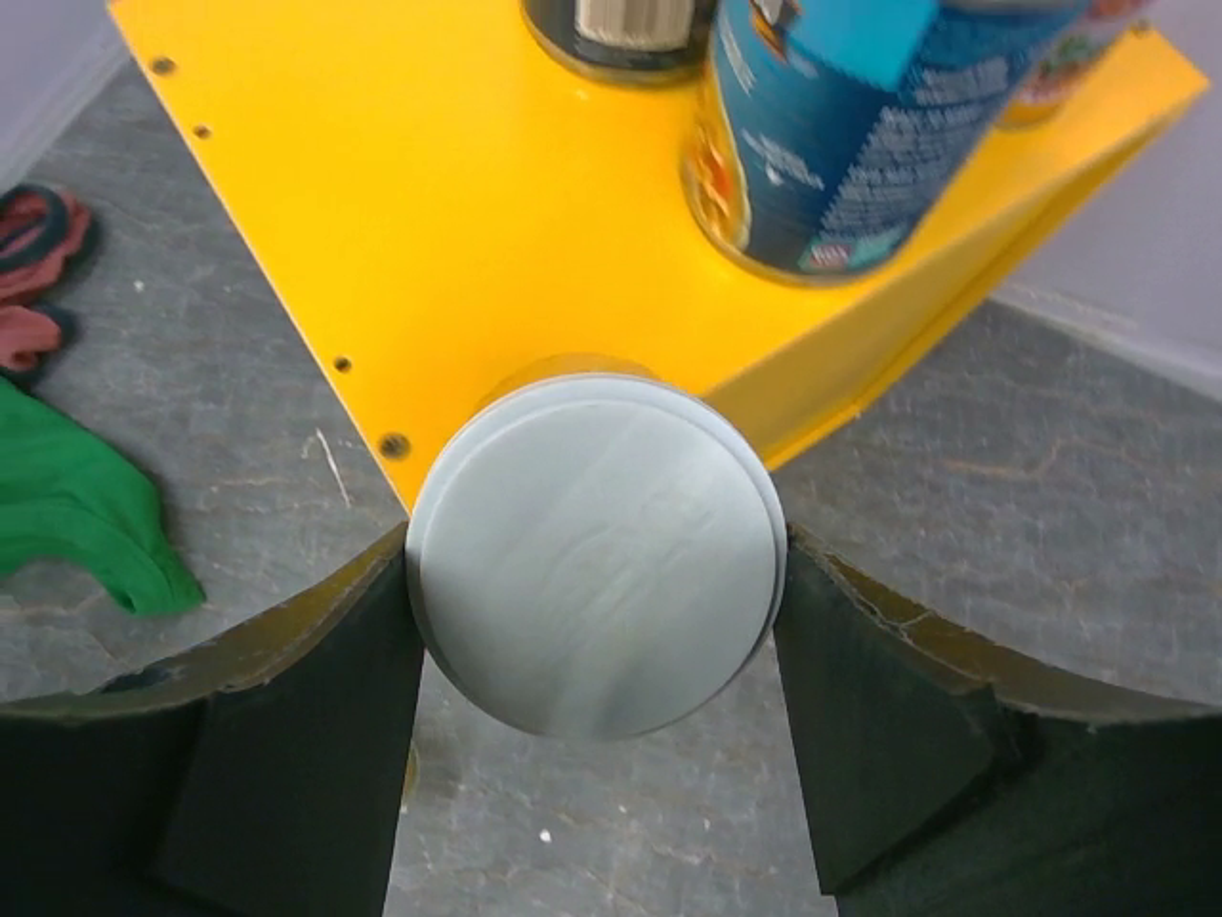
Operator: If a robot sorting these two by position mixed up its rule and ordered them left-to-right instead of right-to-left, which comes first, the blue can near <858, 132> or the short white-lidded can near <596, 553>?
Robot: the short white-lidded can
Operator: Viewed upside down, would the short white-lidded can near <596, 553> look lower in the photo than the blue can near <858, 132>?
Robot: no
